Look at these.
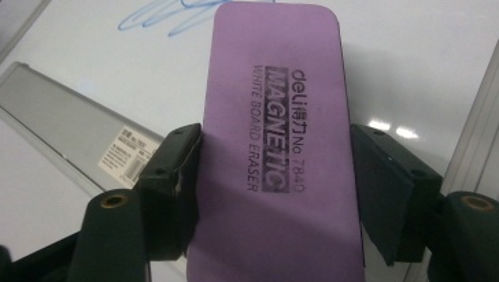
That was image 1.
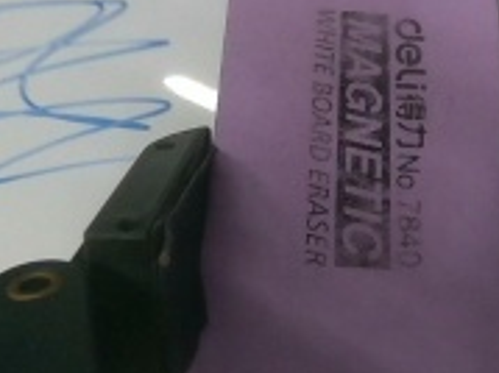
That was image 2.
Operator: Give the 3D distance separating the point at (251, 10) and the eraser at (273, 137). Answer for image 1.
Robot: 6 cm.
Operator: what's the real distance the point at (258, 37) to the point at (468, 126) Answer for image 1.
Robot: 9 cm.
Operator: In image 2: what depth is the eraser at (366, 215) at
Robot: 9 cm.
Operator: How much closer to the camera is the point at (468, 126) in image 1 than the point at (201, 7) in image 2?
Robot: 8 cm.
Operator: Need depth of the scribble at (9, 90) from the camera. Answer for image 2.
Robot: 20 cm.
